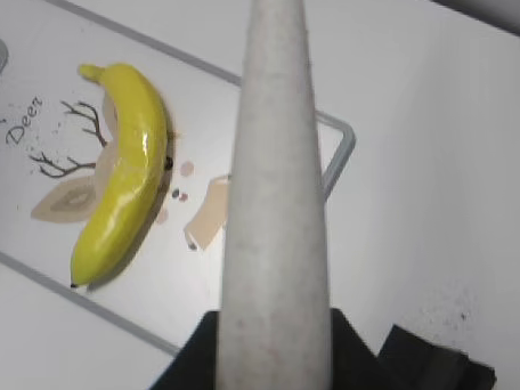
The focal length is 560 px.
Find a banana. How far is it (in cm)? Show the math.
Position in the image: (107, 237)
Endpoints: (116, 264), (124, 64)
Size in pixels = √((124 − 116)² + (264 − 64)²) = 200 px
Actual size ≈ 15.4 cm
Depth = focal length × actual size ÷ size in pixels = 560 × 15.4 ÷ 200 = 43.1 cm
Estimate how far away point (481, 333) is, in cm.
39.8
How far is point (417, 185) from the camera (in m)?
0.418
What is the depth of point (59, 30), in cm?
47.2
